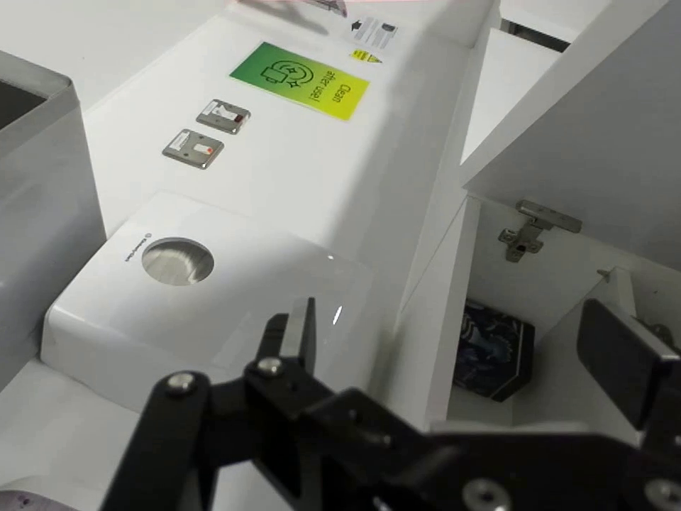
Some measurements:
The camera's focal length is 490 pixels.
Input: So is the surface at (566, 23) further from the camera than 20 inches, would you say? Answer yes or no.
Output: Yes.
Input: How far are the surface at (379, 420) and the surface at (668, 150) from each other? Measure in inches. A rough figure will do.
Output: Approximately 13 inches.
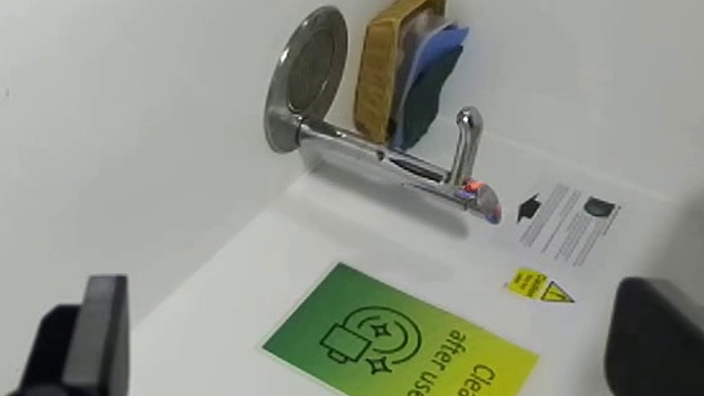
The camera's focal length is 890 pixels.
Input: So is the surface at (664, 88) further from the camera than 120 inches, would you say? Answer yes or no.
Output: No.
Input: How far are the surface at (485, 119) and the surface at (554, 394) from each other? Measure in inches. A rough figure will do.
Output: Approximately 22 inches.
